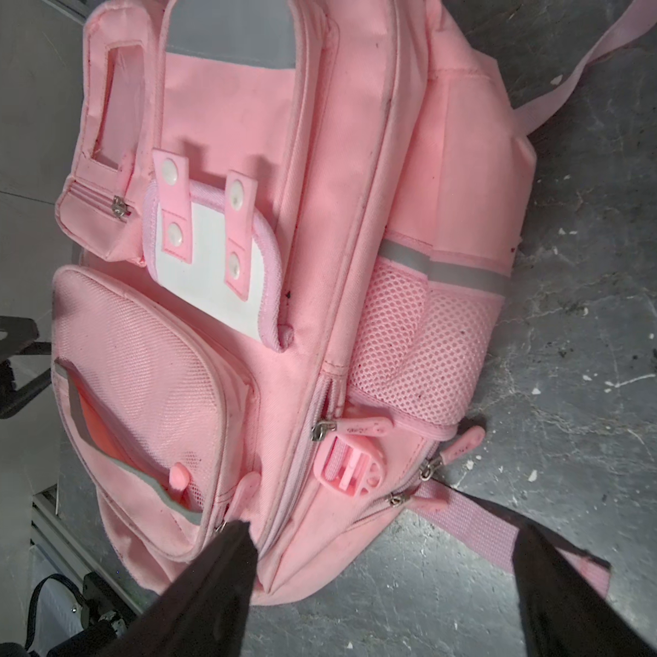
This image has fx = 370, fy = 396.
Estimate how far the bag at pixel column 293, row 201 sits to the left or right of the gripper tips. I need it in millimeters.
About 37 mm left, I think.
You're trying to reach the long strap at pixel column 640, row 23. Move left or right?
Right, that's it.
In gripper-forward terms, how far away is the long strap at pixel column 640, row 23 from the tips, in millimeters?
The long strap at pixel column 640, row 23 is 168 mm ahead.
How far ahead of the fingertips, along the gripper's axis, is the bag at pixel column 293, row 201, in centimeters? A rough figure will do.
Approximately 10 cm.
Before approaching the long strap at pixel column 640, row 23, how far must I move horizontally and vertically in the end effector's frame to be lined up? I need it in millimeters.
The gripper should go 133 mm right and 132 mm up.
